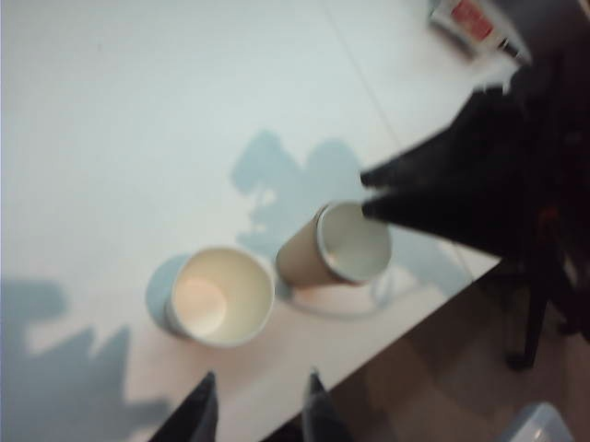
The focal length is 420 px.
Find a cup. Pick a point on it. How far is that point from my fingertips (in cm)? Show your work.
Where the fingertips would meet: at (262, 389), depth ≈ 9.5 cm
Cup: at (343, 248), depth ≈ 39.4 cm
Forward = object depth - fingertip depth = 39.4 - 9.5 = 29.9 cm
Right of the fingertips ≈ 4.7 cm
Down from the fingertips ≈ -1.3 cm
Straight-line distance = √(forward² + right² + down²) = √(29.9² + 4.7² + (-1.3)²) = 30.3 cm
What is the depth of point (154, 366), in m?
0.340
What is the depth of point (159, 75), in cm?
42.1
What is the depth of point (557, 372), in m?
1.635
